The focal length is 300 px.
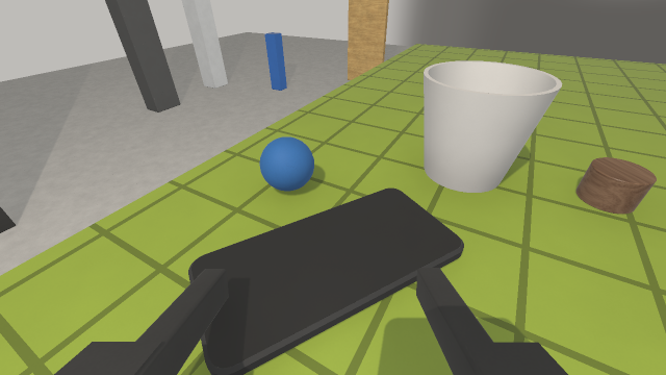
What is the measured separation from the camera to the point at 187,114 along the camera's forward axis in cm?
226.8

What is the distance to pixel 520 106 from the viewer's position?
6.72 inches

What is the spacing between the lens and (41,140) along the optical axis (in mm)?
1934

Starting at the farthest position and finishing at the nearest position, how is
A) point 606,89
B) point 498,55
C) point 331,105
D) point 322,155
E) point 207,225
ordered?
1. point 498,55
2. point 606,89
3. point 331,105
4. point 322,155
5. point 207,225

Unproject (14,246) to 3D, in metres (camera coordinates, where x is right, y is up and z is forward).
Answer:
(-1.251, -0.231, 1.162)

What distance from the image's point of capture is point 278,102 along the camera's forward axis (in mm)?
2446

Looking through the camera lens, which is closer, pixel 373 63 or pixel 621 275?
pixel 621 275

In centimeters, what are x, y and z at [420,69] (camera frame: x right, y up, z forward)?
(15.1, 20.3, 50.9)

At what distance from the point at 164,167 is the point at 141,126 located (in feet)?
2.293

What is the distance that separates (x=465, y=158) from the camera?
20.2cm

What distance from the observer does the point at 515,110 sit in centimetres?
17.2

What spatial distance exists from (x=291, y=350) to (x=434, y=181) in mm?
161

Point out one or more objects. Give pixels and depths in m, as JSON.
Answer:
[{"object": "cup", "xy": [480, 121], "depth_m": 0.181}, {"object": "ball", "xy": [286, 164], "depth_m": 0.199}, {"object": "cylinder", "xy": [615, 184], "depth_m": 0.191}, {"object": "phone", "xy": [317, 275], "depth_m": 0.152}]

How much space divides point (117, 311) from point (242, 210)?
0.287 feet

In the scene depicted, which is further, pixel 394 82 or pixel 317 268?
pixel 394 82

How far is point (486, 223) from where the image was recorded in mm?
193

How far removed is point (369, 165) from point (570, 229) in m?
0.144

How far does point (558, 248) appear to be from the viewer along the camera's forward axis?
0.175 metres
